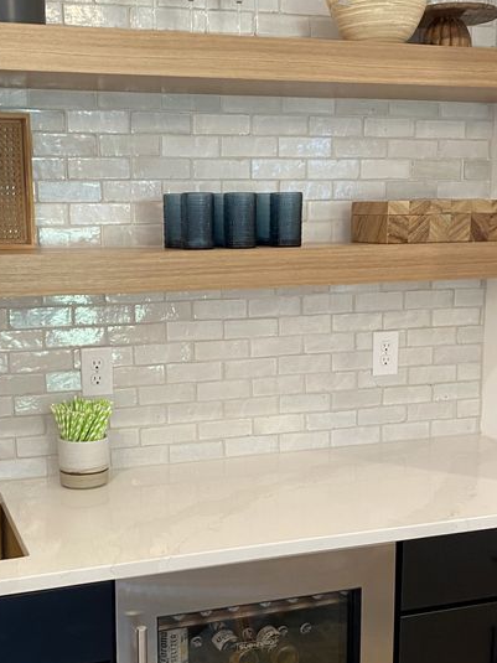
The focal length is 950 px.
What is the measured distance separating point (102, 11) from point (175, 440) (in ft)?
3.58

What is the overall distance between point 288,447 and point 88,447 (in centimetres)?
63

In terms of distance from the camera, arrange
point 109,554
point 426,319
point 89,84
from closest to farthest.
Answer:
point 109,554 → point 89,84 → point 426,319

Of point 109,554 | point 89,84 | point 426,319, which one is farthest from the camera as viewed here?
point 426,319

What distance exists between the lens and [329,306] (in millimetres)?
2673

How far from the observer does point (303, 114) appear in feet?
8.44

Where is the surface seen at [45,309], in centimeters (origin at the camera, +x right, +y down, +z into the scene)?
(-51, -6, 235)

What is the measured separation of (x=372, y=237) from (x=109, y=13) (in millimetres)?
852

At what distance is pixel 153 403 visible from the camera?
2.49 meters

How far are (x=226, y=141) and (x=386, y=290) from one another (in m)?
0.63

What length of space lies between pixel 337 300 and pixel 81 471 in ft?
2.89

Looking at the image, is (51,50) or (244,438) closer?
(51,50)

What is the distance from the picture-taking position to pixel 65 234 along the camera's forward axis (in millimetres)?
2347

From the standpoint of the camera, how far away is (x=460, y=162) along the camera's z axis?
9.11 feet

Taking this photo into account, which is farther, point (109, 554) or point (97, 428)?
point (97, 428)

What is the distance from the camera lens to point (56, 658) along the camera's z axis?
181 cm

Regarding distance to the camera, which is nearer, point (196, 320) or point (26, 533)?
point (26, 533)

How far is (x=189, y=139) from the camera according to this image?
2.45 metres

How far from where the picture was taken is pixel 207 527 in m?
2.03

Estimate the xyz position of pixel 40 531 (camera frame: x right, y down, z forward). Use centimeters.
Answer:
(-45, 43, 200)

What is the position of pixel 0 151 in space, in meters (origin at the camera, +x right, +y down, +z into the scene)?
(-0.59, -0.43, 2.26)

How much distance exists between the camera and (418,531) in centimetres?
208

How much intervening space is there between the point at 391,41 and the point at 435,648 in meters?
1.42
